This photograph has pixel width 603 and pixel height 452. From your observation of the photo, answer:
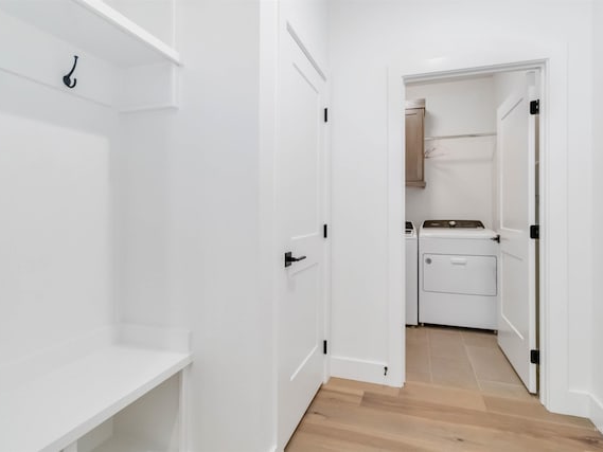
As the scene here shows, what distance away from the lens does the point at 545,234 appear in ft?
5.88

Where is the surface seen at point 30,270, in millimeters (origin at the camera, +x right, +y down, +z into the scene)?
(-899, 148, 1099)

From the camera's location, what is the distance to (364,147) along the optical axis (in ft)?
6.88

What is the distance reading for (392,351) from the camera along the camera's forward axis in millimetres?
2054

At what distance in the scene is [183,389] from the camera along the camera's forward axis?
1.30 metres

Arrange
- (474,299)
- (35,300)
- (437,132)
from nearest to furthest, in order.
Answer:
(35,300) < (474,299) < (437,132)

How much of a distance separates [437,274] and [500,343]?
76cm

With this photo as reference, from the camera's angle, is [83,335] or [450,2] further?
[450,2]

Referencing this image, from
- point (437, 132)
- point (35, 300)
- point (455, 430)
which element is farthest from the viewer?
point (437, 132)

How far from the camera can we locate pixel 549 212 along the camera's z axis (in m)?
1.77

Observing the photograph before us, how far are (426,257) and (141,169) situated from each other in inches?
103

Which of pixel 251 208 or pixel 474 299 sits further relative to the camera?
pixel 474 299

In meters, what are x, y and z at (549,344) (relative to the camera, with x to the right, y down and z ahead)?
(1.37, 0.65, 1.78)

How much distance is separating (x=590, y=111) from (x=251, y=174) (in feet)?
6.07

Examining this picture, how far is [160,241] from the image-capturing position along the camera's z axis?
134cm

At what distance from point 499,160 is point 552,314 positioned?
1.32 meters

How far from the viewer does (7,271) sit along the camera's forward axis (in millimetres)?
1034

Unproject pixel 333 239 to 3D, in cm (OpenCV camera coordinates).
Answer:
(21, 9, 217)

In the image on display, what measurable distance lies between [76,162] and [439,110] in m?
3.61

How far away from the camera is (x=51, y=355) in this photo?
3.75 feet

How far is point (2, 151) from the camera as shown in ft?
3.33

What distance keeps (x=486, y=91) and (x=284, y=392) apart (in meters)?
3.68
